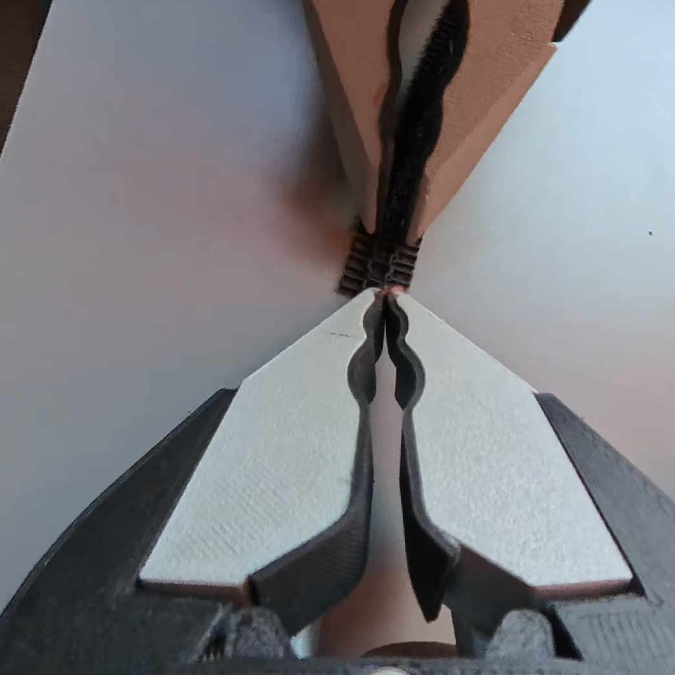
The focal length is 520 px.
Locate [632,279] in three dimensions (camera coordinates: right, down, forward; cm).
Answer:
(10.0, -1.9, 16.4)

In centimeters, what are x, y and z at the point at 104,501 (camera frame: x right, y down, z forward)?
(-3.2, 2.4, 7.8)

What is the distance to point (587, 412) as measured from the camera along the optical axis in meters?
0.15

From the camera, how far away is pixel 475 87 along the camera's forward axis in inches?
5.05

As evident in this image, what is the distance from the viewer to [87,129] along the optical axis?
0.18m

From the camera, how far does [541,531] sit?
0.223 ft

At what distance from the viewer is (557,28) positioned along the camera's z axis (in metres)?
0.12

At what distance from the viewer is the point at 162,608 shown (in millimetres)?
64

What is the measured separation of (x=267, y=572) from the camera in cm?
6.6

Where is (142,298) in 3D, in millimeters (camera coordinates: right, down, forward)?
(-56, -11, 160)

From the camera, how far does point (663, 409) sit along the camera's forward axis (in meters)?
0.15

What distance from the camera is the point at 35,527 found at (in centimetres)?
14.2
